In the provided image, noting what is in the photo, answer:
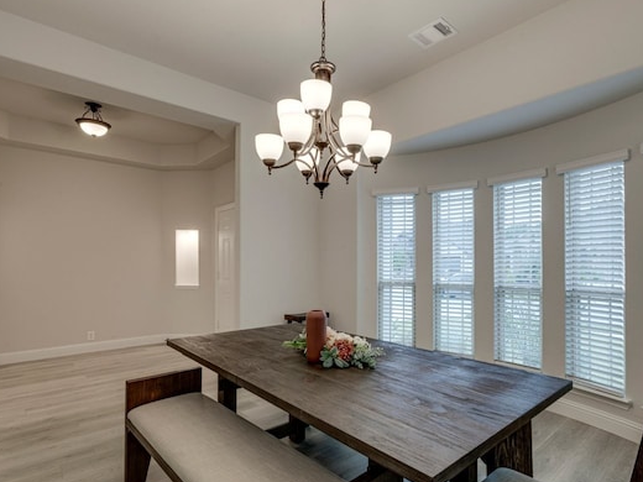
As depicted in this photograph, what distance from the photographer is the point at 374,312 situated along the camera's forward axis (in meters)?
4.35

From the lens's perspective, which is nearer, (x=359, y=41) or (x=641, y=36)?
(x=641, y=36)

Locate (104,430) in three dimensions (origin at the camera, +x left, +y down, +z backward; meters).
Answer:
(1.68, 1.48, -2.94)

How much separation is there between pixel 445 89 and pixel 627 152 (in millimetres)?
1512

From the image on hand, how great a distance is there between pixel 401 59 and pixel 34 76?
10.1 feet

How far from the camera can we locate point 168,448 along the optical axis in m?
1.69

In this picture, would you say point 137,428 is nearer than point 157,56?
Yes

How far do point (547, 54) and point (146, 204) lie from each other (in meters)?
5.59

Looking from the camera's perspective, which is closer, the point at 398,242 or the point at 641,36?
the point at 641,36

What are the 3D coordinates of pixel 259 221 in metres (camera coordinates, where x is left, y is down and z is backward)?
(0.69, -0.21, -4.18)

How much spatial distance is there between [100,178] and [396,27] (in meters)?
4.76

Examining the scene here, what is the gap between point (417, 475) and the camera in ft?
3.24

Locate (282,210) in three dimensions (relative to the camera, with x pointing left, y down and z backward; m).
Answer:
(0.45, -0.35, -4.38)

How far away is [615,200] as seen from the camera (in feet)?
9.09

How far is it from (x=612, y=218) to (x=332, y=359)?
8.19 feet

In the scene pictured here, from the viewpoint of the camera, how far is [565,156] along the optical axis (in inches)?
122

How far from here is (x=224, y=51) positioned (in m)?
3.32

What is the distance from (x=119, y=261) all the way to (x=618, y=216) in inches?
241

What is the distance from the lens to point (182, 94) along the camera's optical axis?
3.72m

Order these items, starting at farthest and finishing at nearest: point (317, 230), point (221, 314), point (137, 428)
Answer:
1. point (221, 314)
2. point (317, 230)
3. point (137, 428)

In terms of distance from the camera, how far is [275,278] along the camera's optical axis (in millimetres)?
4277

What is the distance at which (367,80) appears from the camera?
3.78 metres

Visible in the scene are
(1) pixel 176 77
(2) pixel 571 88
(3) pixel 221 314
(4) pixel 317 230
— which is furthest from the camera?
(3) pixel 221 314
